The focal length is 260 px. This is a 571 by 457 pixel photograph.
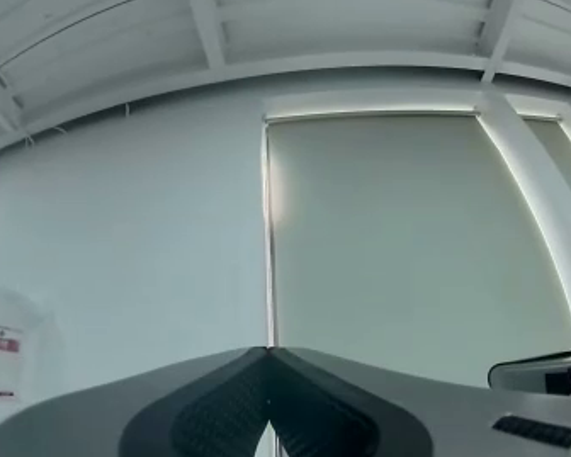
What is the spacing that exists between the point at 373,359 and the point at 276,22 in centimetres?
188.7

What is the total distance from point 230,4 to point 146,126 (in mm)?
937

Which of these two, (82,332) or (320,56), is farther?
(320,56)

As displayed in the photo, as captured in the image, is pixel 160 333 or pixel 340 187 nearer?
pixel 160 333

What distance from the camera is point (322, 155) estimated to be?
1454mm

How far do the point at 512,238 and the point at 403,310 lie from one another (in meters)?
0.78

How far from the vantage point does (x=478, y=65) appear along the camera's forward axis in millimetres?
1396

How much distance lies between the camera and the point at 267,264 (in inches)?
42.00

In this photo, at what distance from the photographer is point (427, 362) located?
90.6cm

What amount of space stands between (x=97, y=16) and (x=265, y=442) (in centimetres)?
233.7

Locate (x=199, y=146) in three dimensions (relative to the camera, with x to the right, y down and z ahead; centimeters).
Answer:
(-47.7, -45.6, 134.0)

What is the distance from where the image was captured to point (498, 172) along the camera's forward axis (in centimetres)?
133.9

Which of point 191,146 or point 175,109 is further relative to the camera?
point 175,109

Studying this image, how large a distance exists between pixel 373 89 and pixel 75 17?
1991 mm

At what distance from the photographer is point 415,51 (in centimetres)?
136.2

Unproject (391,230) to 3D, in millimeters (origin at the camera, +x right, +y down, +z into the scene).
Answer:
(517, 10, 1200)

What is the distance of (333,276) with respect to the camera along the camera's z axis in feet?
3.65

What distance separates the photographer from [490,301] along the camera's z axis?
994 millimetres

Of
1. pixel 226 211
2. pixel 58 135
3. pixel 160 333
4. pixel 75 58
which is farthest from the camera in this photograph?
pixel 58 135

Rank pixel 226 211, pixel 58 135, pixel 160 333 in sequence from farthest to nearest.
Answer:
pixel 58 135
pixel 226 211
pixel 160 333

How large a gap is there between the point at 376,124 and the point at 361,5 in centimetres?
77.2

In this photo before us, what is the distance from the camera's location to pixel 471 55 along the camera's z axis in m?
1.37

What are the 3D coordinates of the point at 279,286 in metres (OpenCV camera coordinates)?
(-0.025, 0.253, 1.102)
